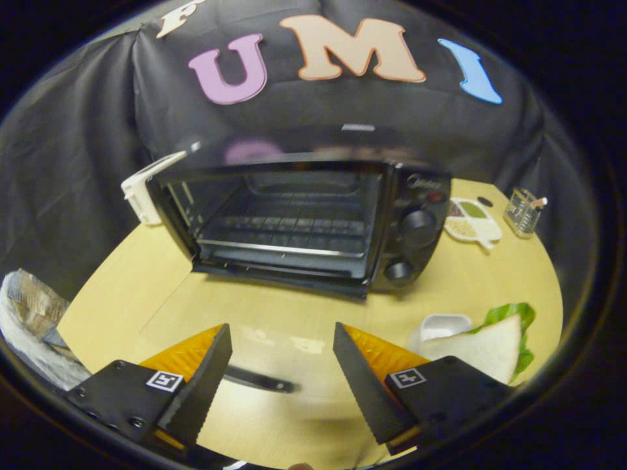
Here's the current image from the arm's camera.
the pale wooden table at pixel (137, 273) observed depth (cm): 32.1
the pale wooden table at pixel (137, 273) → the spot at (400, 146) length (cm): 50.5
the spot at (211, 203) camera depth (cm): 30.4
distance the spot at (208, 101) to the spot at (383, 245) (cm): 73.1
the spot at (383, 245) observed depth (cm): 20.7
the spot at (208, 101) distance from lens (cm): 51.4
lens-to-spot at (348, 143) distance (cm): 19.9
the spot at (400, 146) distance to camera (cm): 19.3
